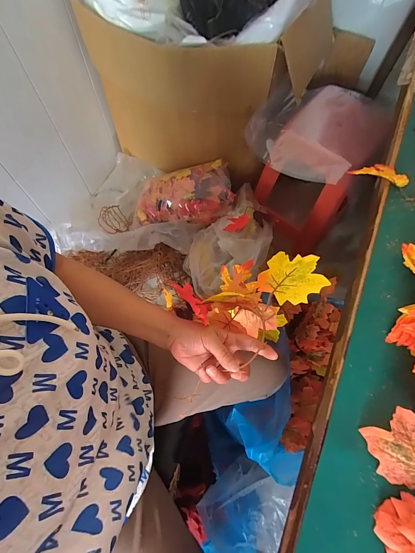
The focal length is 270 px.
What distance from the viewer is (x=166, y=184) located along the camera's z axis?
111.9 centimetres

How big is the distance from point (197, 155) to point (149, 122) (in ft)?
0.774

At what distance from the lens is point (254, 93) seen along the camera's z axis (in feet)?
2.918

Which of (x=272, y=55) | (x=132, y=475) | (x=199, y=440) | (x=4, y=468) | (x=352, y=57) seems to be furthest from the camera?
(x=352, y=57)

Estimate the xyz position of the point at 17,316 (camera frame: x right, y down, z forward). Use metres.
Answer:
(-0.153, 0.033, 0.206)

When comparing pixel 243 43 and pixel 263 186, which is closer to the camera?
pixel 243 43

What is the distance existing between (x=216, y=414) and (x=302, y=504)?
17.99 inches

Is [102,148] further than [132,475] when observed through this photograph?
Yes

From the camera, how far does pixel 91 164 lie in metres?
1.346

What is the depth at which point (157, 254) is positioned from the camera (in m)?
1.164

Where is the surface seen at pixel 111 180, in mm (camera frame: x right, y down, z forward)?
(-485, -473, 1365)

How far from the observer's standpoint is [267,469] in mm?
495

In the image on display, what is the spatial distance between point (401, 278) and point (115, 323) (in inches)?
16.45

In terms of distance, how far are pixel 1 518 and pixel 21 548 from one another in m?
0.025

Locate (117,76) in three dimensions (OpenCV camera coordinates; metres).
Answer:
(-0.332, -0.719, 1.021)

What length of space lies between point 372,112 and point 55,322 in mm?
1179

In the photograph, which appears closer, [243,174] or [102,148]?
[243,174]

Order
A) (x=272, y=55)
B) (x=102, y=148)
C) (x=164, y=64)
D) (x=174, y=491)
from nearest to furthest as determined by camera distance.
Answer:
1. (x=174, y=491)
2. (x=272, y=55)
3. (x=164, y=64)
4. (x=102, y=148)

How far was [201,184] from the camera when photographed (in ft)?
3.444

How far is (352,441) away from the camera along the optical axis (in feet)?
0.994

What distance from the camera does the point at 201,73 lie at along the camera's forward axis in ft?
2.774

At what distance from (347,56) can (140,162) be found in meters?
0.936

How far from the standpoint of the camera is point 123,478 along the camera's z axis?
285mm
